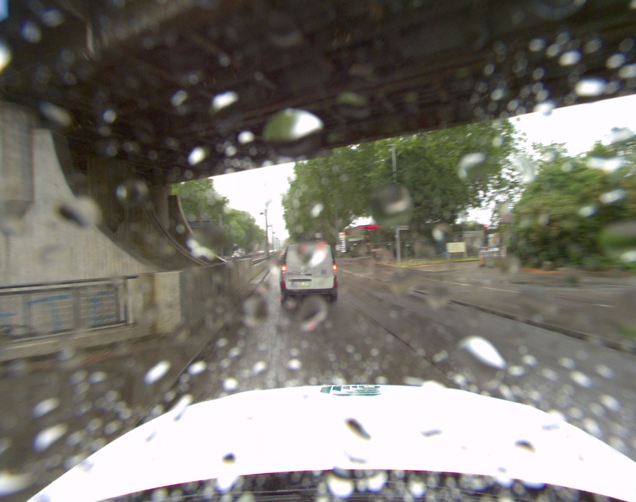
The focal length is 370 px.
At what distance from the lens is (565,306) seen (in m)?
7.93

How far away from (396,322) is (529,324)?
2628mm

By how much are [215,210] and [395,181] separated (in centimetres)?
5271

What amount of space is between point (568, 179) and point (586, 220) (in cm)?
433

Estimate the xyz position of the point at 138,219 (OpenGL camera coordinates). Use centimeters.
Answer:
(-602, 104, -1291)

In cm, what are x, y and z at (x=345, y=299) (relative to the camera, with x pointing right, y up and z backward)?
(93, -152, -1174)

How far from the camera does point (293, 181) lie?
61.0m

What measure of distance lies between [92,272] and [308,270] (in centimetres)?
510

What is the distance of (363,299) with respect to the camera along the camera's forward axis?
11.3m

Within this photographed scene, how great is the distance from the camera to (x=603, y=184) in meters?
14.4

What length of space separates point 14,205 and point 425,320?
902 cm

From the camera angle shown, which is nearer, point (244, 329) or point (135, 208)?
point (244, 329)

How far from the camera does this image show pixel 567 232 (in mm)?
15383

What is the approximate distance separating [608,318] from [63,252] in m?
11.3

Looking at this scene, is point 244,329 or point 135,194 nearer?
point 244,329

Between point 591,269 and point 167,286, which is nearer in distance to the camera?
point 167,286

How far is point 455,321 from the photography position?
24.9 feet

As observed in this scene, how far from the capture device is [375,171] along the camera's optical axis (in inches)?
1410

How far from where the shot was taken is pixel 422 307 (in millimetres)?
9642

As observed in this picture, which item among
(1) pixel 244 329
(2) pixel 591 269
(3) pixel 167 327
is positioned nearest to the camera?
(3) pixel 167 327

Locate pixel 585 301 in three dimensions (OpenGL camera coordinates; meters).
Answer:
(6.41, -1.20, -8.31)

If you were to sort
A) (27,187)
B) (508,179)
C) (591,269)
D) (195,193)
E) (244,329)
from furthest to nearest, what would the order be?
1. (195,193)
2. (508,179)
3. (591,269)
4. (27,187)
5. (244,329)

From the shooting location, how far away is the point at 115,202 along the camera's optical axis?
1273 centimetres
